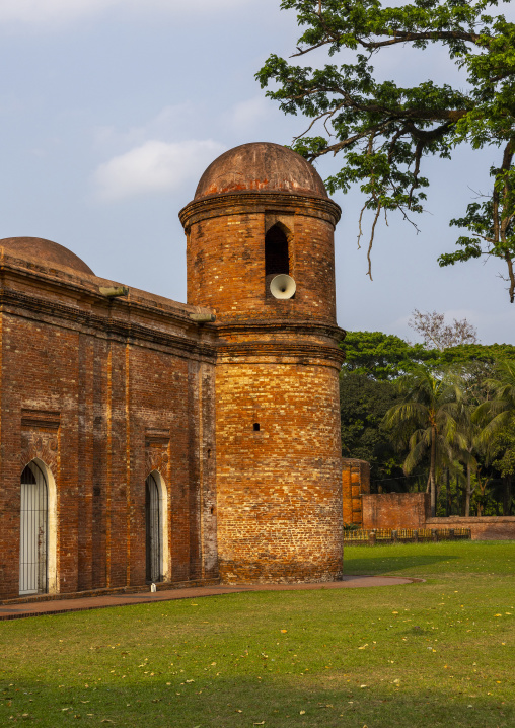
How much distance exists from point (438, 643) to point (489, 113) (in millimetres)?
7561

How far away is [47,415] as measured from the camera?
15953 mm

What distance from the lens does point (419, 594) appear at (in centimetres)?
1588

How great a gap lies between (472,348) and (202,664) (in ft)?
164

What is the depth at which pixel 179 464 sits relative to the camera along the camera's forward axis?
755 inches

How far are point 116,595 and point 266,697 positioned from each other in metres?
9.69

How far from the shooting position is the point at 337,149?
15602mm

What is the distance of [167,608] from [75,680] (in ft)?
20.5

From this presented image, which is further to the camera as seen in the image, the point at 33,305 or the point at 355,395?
the point at 355,395

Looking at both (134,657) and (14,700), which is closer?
(14,700)

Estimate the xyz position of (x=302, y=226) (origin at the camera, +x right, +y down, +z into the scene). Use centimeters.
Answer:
(106, -323, 2100)

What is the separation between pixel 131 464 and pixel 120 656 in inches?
329

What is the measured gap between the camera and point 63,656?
959 cm

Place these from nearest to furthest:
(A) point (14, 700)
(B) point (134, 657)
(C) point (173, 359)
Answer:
(A) point (14, 700)
(B) point (134, 657)
(C) point (173, 359)

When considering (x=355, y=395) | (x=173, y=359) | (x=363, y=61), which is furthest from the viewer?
(x=355, y=395)

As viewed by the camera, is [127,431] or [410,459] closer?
[127,431]

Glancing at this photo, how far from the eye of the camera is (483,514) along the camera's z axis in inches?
2124

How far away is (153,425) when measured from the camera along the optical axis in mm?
18516

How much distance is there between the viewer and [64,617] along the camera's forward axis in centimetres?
1320

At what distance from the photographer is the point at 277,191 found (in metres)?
20.7

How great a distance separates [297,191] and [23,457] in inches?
369

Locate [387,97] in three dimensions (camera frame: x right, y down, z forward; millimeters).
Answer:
(2223, -4540, 15234)

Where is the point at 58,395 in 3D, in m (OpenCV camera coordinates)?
(-3.61, 0.58, 16.20)
